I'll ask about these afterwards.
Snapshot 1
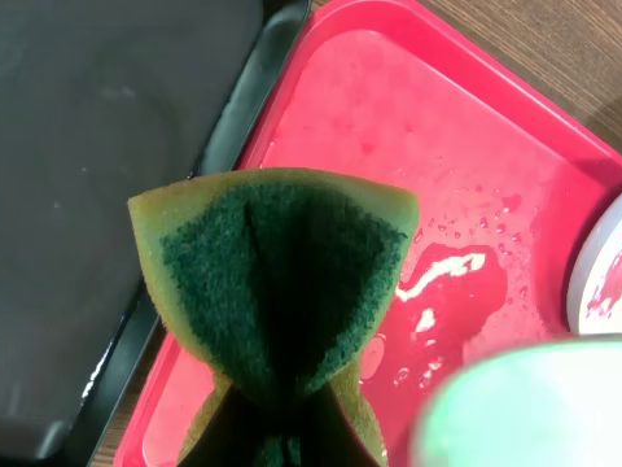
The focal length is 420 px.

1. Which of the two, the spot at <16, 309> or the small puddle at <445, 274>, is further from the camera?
the small puddle at <445, 274>
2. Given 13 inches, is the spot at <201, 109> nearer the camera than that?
yes
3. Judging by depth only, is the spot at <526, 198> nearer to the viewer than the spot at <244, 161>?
no
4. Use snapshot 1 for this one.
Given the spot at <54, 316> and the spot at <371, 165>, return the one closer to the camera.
the spot at <54, 316>
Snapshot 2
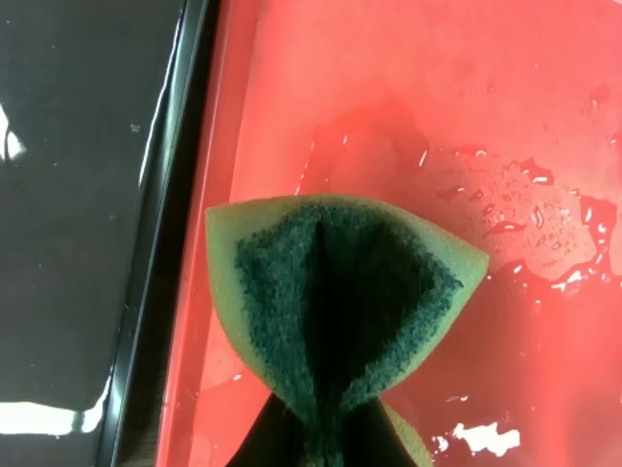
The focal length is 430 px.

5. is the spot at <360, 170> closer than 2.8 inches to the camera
no
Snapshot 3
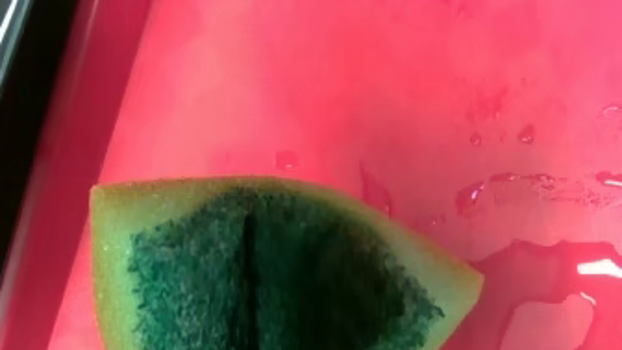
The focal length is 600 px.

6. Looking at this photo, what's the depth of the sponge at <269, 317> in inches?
around 2.8 inches
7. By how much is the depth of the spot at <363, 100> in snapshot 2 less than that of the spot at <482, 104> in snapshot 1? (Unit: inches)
3.1 inches
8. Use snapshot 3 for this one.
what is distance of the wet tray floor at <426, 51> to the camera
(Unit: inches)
around 5.9 inches
